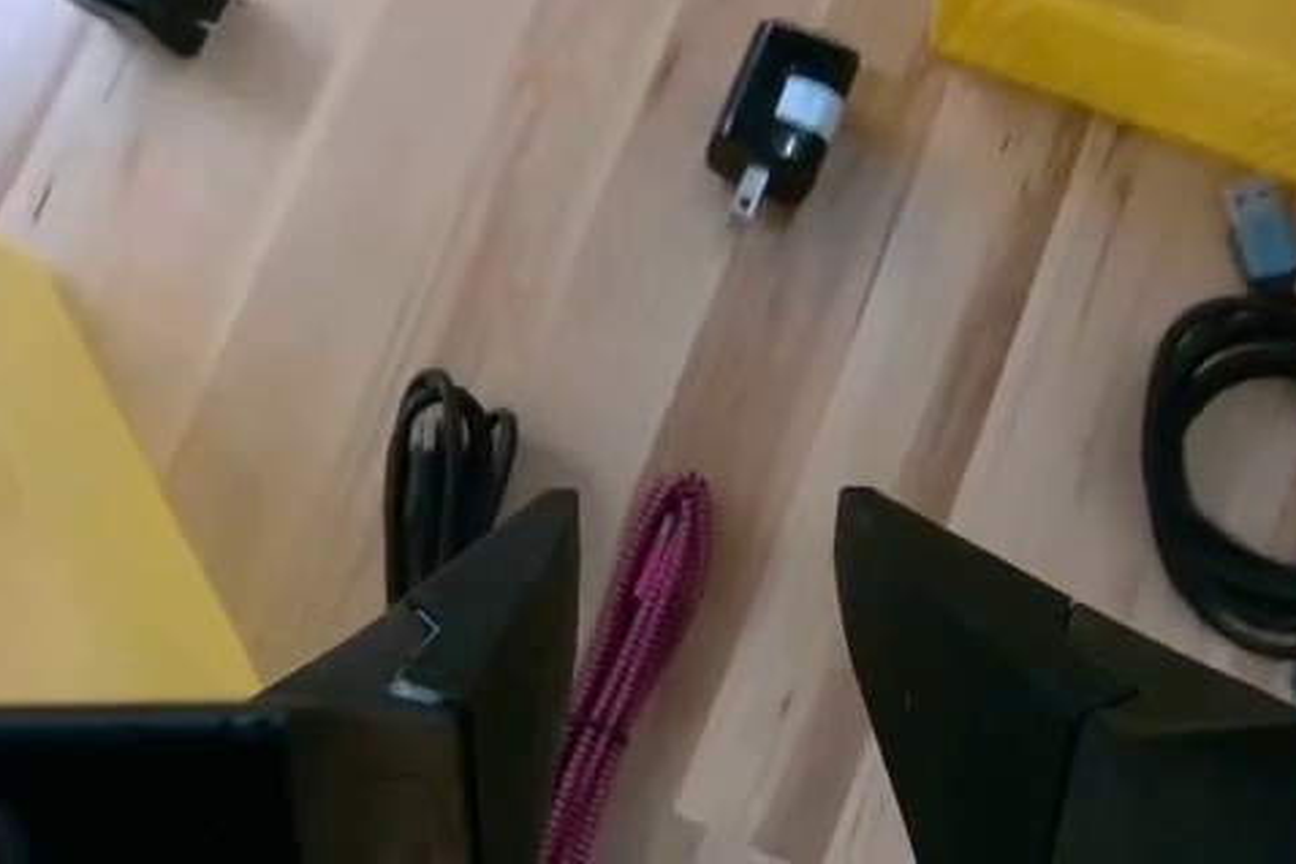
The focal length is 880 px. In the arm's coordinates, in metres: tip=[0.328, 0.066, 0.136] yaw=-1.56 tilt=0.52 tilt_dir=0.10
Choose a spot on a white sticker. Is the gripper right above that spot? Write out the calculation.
White sticker: at (811, 107)
Going straight down, the gripper lands at: (706, 534)
Offset right in the image: about 0.030 m
Offset up in the image: about 0.118 m
Image right, in the arm's axes = (cos(yaw), sin(yaw)) = (cos(-1.56), sin(-1.56)) = (0.011, -1.000)
Image up, in the arm's axes = (-sin(yaw), cos(yaw)) = (1.000, 0.011)
Move = offset right * image right + offset up * image up = 0.030 * (0.011, -1.000) + 0.118 * (1.000, 0.011) = (0.118, -0.029) m
Goal = tip + move = (0.328, 0.066) + (0.118, -0.029) = (0.446, 0.037) m
Distance to move = sqrt(0.118^2 + (-0.029)^2) = 0.122 m
Lined up (within 0.02 m)? 0.122 >= 0.02, so no
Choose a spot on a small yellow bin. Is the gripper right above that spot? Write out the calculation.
Small yellow bin: at (1270, 20)
Going straight down, the gripper lands at: (706, 534)
Offset right in the image: about 0.182 m
Offset up in the image: about 0.161 m
Image right, in the arm's axes = (cos(yaw), sin(yaw)) = (cos(-1.56), sin(-1.56)) = (0.011, -1.000)
Image up, in the arm's axes = (-sin(yaw), cos(yaw)) = (1.000, 0.011)
Move = offset right * image right + offset up * image up = 0.182 * (0.011, -1.000) + 0.161 * (1.000, 0.011) = (0.163, -0.180) m
Goal = tip + move = (0.328, 0.066) + (0.163, -0.180) = (0.491, -0.114) m
Distance to move = sqrt(0.163^2 + (-0.180)^2) = 0.243 m
Lined up (within 0.02 m)? 0.243 >= 0.02, so no
